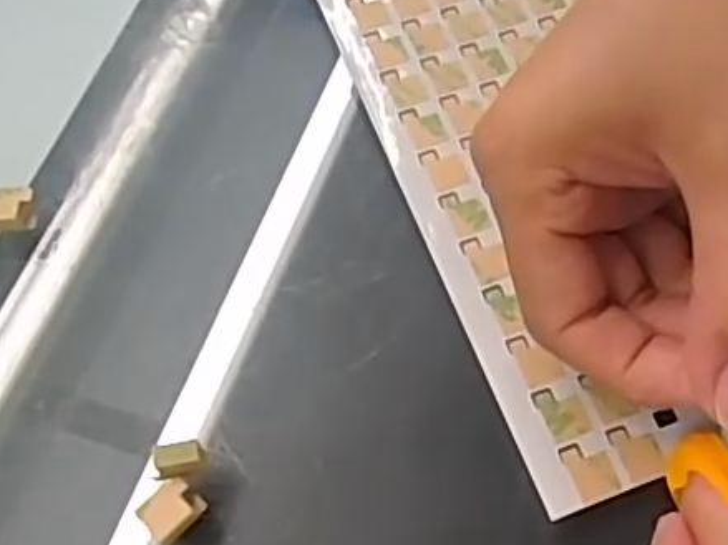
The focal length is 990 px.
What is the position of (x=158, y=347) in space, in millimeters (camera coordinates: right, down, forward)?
(-219, 79, 1061)

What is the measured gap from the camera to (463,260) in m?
0.25

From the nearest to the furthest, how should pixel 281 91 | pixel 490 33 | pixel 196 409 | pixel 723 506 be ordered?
pixel 723 506
pixel 490 33
pixel 196 409
pixel 281 91

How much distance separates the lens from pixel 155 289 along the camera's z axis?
1.04m

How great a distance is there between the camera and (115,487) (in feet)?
3.44

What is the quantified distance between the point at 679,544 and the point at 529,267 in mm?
64

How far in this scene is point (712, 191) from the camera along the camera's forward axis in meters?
0.19

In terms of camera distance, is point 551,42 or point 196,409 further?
point 196,409

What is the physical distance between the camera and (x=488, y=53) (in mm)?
278

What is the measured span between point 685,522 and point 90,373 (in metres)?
0.90

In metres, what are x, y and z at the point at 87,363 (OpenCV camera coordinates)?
(-0.285, 0.094, 1.027)

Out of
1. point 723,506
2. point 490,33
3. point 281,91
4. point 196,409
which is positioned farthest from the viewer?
point 281,91

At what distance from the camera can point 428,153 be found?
0.27m

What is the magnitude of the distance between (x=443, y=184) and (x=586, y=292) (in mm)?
66

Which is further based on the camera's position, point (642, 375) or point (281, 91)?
point (281, 91)

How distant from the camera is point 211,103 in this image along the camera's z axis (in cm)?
98.7

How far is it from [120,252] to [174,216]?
0.07 meters

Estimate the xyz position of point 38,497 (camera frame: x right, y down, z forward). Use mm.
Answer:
(-329, 229, 1011)

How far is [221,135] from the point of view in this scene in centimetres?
100.8

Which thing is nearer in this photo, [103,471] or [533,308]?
[533,308]

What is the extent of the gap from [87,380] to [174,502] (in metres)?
0.84

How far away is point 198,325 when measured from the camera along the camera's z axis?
3.528ft
